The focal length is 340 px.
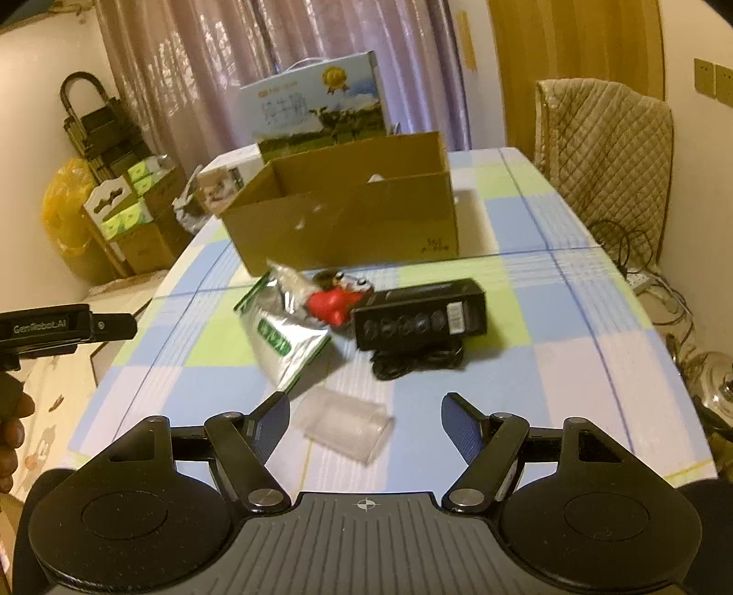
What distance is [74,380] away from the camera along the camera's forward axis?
2.784 ft

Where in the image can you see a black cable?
[417,357]

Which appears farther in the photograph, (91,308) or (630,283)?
(91,308)

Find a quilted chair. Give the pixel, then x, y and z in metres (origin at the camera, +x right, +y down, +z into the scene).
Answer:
[605, 151], at (0.585, -0.404, 0.613)

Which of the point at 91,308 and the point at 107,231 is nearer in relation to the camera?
the point at 107,231

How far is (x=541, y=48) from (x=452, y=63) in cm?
80.8

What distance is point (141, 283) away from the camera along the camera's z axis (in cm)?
125.0

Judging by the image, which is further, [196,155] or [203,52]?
[196,155]

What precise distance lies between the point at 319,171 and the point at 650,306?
2.836 ft

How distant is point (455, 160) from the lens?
2.357 ft

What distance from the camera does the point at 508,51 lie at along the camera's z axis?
0.56 m

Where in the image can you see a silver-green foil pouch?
(284, 334)

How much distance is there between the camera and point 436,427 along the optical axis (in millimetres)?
288

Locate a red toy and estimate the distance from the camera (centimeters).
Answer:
(335, 302), 38.9 centimeters

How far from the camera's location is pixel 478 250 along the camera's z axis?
1.520 feet

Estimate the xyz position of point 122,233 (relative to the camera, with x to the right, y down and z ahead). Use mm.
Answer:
(-986, -339, 1104)

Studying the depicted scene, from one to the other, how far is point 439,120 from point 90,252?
1811mm

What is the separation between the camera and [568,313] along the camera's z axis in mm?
342

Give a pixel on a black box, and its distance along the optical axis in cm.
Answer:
(422,316), 30.9 cm

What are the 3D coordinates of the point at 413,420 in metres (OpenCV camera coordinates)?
(0.043, 0.094, 0.299)

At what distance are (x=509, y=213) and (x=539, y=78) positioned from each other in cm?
43.2

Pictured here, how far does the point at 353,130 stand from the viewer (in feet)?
1.94

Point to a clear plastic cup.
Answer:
(344,426)
